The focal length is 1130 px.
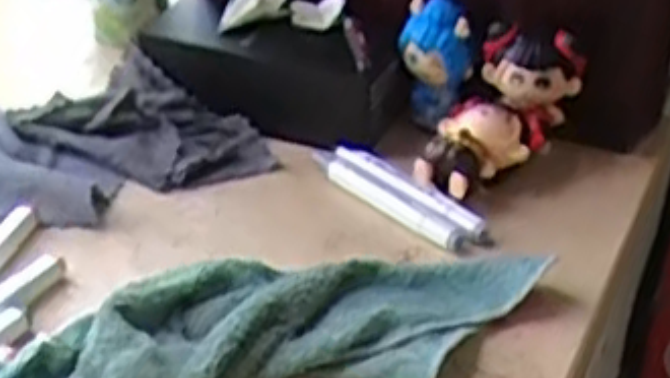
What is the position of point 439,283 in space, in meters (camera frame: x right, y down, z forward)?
(0.062, 0.056, 0.671)

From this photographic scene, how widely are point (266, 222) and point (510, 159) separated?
0.170 m

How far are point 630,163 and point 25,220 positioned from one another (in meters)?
0.418

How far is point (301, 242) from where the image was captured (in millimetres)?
748

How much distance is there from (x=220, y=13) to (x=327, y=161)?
0.522 feet

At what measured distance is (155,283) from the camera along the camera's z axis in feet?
2.108

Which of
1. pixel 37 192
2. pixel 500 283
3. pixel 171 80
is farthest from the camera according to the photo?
pixel 171 80

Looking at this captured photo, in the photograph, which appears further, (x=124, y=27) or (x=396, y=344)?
(x=124, y=27)

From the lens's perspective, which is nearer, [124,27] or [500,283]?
[500,283]

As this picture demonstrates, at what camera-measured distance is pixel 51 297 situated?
674mm

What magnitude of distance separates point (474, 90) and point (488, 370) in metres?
0.272

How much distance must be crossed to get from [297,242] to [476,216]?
0.394 ft

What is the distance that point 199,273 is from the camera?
645 mm

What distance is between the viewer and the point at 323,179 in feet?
2.603

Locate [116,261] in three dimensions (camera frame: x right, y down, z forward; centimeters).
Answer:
(-13.5, 4.5, 70.8)

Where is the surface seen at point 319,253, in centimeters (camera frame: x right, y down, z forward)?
(-1.0, 4.1, 72.3)

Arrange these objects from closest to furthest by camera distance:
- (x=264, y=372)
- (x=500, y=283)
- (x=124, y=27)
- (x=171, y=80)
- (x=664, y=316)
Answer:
(x=264, y=372) → (x=500, y=283) → (x=171, y=80) → (x=124, y=27) → (x=664, y=316)

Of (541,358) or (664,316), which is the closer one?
(541,358)

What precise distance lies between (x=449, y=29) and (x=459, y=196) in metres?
0.135

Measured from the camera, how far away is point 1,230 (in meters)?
0.718

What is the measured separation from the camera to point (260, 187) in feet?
2.557

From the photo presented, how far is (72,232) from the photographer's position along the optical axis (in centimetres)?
71.7

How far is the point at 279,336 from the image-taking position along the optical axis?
0.614 metres
